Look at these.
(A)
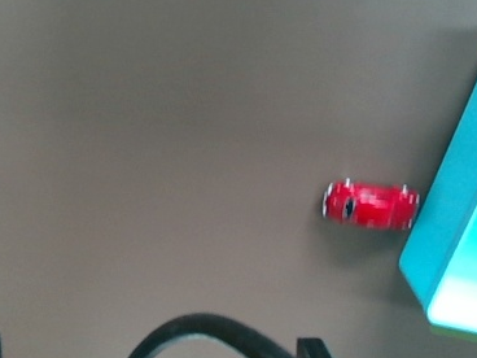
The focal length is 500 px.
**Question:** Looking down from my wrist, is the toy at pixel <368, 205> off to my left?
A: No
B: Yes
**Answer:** A

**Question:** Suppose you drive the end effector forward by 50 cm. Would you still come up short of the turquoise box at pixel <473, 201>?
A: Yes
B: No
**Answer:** B

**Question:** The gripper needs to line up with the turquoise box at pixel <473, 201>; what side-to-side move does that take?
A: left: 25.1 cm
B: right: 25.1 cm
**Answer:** B

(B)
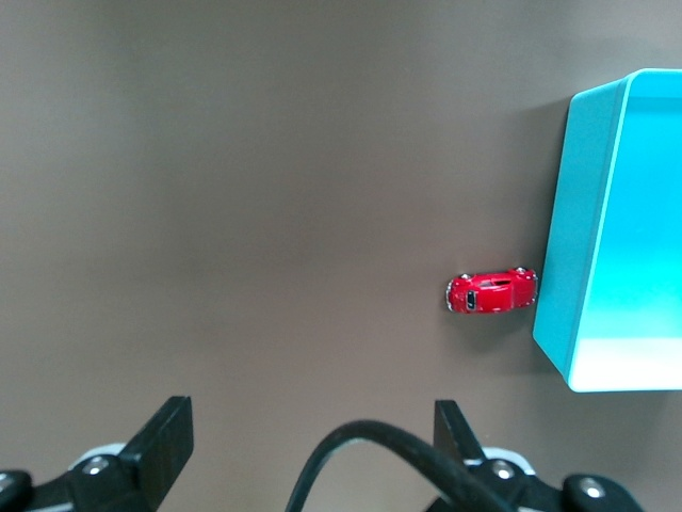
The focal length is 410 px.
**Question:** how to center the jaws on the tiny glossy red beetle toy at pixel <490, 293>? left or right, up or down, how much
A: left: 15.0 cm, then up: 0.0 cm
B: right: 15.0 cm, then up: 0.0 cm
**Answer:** B

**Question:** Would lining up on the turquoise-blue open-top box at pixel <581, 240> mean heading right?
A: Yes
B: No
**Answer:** A

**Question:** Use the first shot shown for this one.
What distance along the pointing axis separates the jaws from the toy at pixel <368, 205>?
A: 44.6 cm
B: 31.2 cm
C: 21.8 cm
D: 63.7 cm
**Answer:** B

